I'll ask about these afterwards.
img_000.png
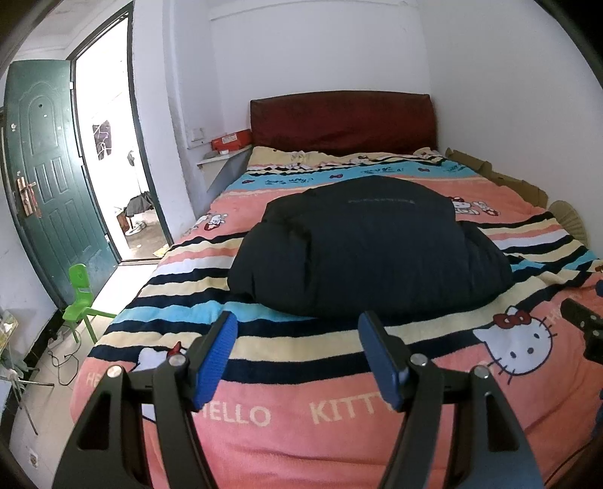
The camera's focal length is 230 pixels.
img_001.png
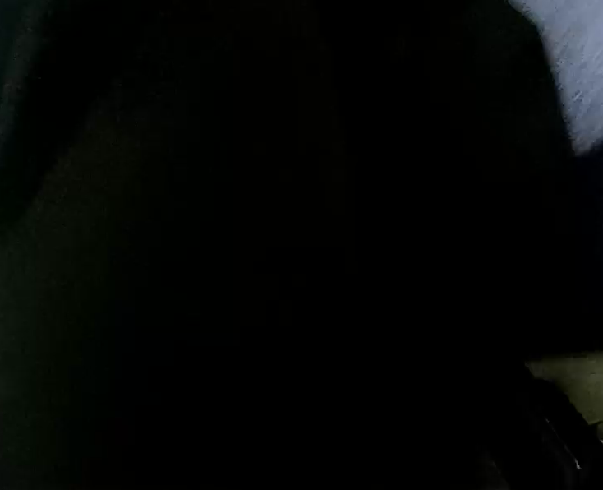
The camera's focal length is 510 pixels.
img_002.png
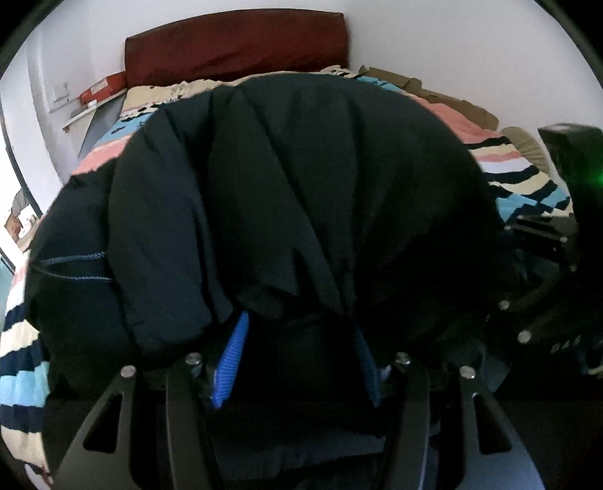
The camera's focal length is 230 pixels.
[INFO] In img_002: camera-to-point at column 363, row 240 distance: 11.3 cm
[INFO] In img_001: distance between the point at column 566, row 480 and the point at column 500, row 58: 7.8 cm
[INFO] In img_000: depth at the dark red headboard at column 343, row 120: 150.2 cm
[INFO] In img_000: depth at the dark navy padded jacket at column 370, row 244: 31.8 cm
